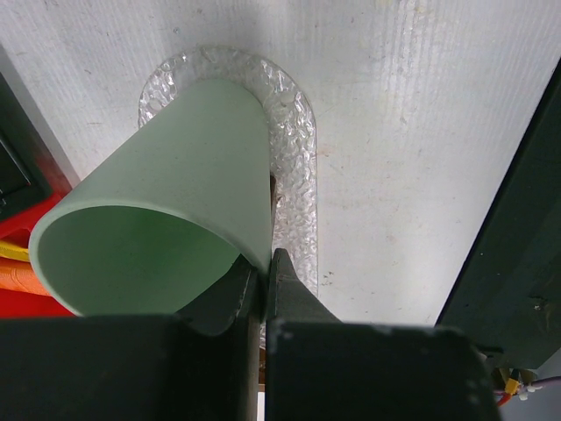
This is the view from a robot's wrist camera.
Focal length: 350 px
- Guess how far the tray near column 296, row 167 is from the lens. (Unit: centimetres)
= 24.0
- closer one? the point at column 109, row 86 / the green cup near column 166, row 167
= green cup near column 166, row 167
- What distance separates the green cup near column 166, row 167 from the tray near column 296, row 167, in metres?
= 0.139
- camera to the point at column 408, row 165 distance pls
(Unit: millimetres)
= 235
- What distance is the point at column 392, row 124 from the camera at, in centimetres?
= 21.7
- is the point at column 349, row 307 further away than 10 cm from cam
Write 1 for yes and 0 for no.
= 1
